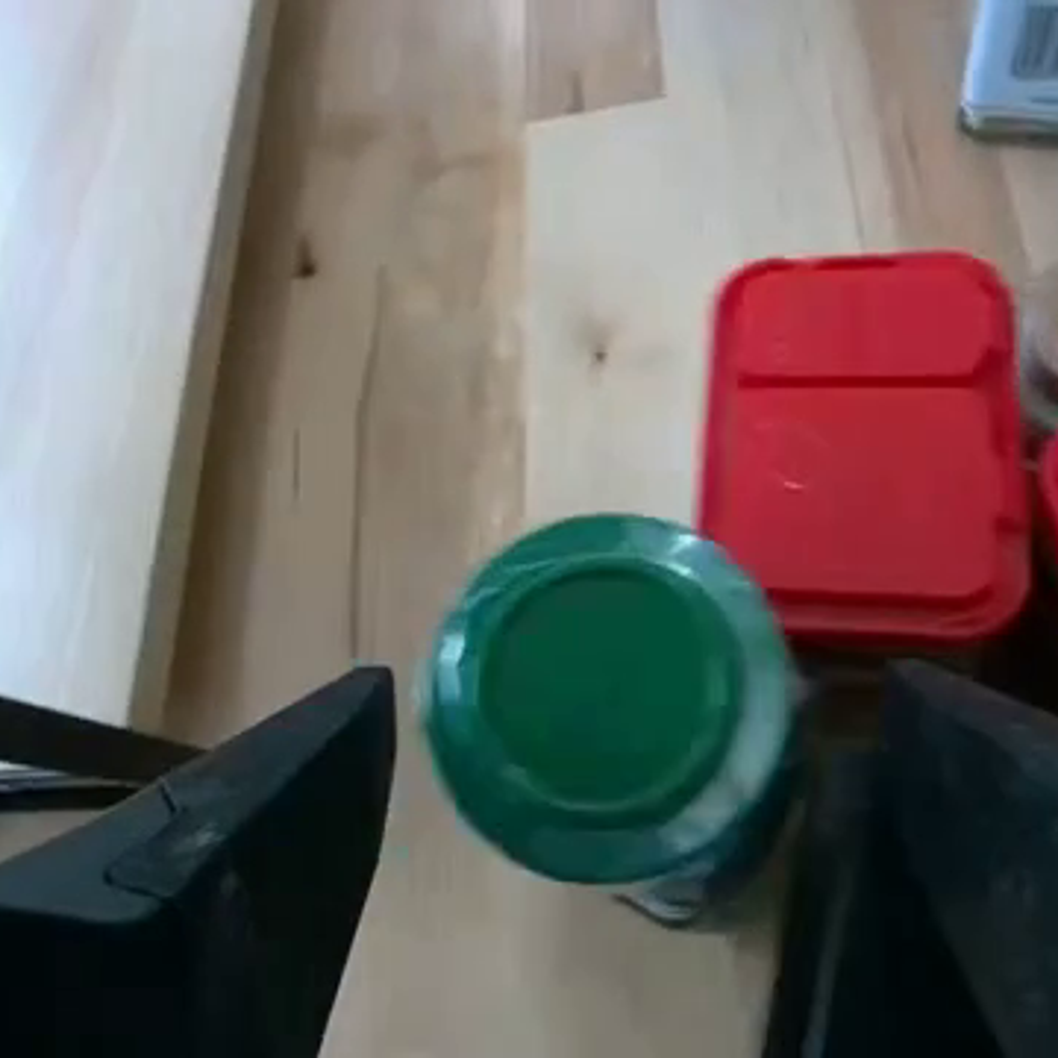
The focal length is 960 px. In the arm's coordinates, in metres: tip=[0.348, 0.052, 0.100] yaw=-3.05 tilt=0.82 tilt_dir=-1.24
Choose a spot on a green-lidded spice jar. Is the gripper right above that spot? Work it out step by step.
Green-lidded spice jar: at (609, 700)
Spot straight below the gripper: (644, 703)
Offset right in the picture ≈ -0.001 m
Offset up in the picture ≈ -0.003 m
Picture right, in the arm's axes = (cos(yaw), sin(yaw)) = (cos(-3.05), sin(-3.05)) = (-0.996, -0.091)
Picture up, in the arm's axes = (-sin(yaw), cos(yaw)) = (0.091, -0.996)
Move = offset right * picture right + offset up * picture up = -0.001 * (-0.996, -0.091) + (-0.003) * (0.091, -0.996) = (0.001, 0.003) m
Goal = tip + move = (0.348, 0.052) + (0.001, 0.003) = (0.349, 0.055) m
Distance to move = sqrt(0.001^2 + 0.003^2) = 0.003 m
Lined up (within 0.02 m)? 0.003 < 0.02, so yes
